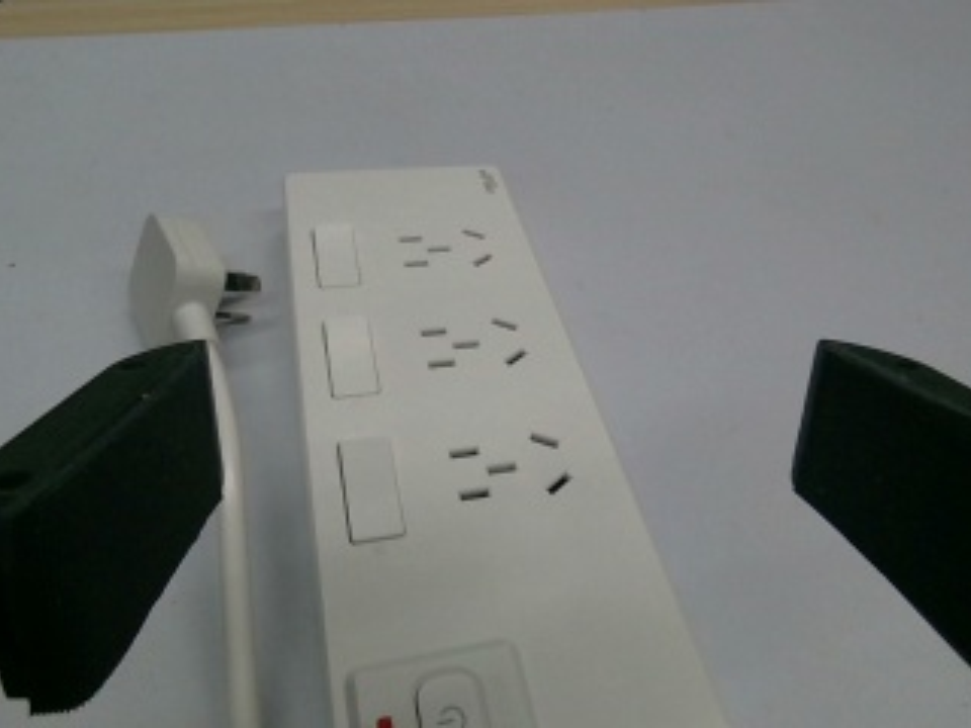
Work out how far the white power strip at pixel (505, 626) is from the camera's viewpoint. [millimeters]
About 152 mm from the camera.
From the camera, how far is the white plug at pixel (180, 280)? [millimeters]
199 mm or so.
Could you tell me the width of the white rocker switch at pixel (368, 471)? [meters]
0.013 m, roughly.
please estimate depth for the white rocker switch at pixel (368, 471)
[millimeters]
Roughly 173 mm from the viewpoint.
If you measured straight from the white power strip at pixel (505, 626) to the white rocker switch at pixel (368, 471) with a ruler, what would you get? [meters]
Estimated: 0.052 m.
